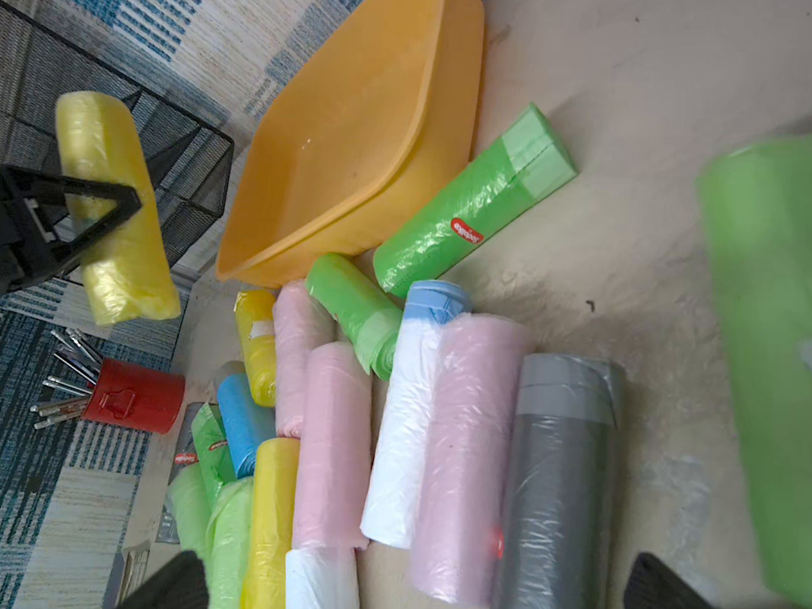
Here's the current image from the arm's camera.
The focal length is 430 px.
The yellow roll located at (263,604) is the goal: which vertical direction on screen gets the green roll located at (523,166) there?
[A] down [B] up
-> [A] down
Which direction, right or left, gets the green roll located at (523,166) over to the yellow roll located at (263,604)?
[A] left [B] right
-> [A] left
